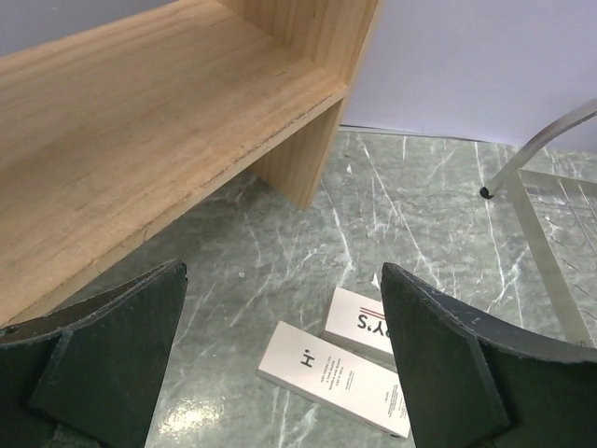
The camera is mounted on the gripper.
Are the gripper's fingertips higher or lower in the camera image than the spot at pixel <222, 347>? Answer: The gripper's fingertips are higher in the camera image.
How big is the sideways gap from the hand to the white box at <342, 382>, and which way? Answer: About 5.3 centimetres to the right, I think.
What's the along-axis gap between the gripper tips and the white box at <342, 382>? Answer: Looks like 3.5 centimetres.
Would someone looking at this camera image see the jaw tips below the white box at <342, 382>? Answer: No.
